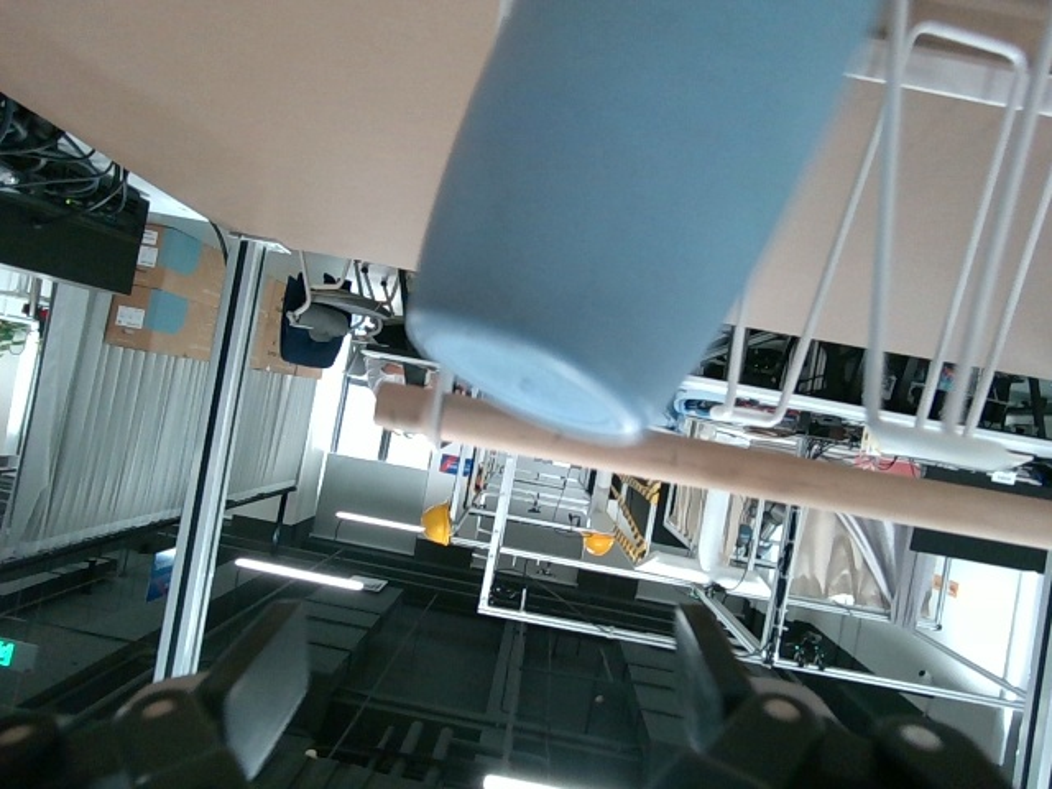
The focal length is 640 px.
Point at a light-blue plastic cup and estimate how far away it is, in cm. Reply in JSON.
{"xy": [633, 198], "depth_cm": 11.2}
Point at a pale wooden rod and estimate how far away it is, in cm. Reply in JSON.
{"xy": [722, 462], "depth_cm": 17.6}
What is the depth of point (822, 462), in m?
0.18
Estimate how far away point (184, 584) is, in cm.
85.4
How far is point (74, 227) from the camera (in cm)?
69.2
